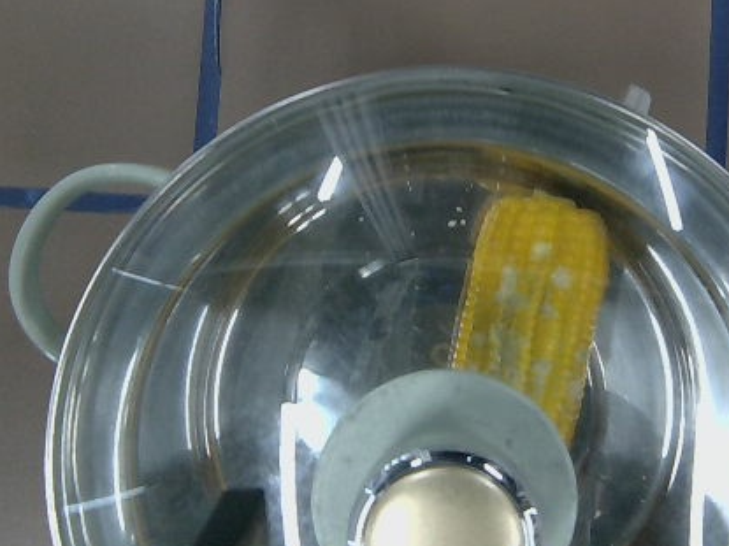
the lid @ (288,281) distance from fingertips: 18.1 centimeters.
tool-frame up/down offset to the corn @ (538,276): 2.2 centimeters up.
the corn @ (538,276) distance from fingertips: 13.3 centimeters.
